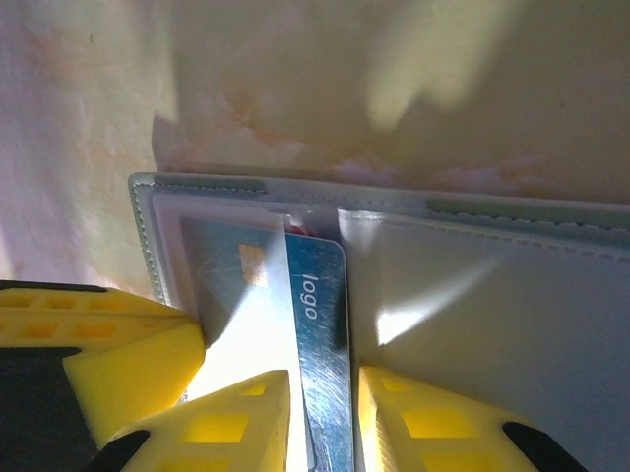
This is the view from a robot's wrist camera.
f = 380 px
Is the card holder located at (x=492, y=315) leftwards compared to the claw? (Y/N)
N.
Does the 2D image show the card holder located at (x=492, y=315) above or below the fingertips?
Above.
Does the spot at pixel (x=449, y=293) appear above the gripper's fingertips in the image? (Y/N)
Y.
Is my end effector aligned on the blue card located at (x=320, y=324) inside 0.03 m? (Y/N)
Y.
